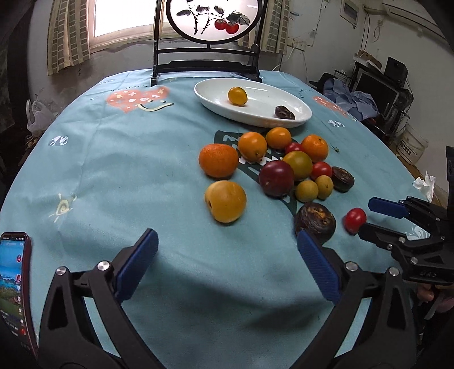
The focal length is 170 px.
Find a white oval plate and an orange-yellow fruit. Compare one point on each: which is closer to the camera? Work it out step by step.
White oval plate: pixel (264, 98), depth ~ 40.7 cm
Orange-yellow fruit: pixel (218, 159), depth ~ 18.1 cm
Compare the depths: 18.1 < 40.7
Closer to the camera: orange-yellow fruit
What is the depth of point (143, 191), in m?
0.17
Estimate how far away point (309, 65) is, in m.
1.12
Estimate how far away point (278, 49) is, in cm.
87.0
